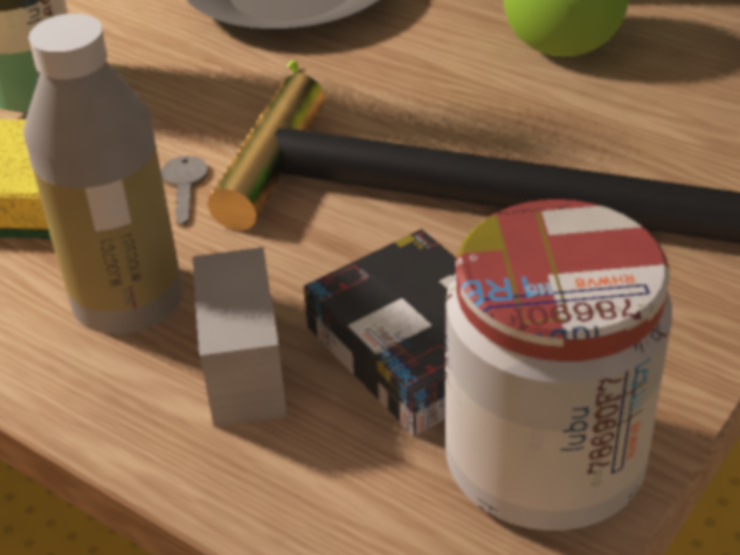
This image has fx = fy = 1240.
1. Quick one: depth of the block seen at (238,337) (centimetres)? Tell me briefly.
Somewhere near 51.4 cm.
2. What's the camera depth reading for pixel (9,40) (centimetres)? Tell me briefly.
It's roughly 69.8 cm from the lens.
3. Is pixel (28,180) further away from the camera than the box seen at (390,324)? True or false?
true
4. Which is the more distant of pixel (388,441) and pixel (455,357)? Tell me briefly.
The more distant is pixel (388,441).
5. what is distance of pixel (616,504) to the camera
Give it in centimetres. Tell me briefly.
Around 48.3 cm.
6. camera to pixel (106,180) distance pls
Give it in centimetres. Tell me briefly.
The depth is 52.5 cm.
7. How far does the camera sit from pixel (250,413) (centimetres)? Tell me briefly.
Maybe 53.5 cm.
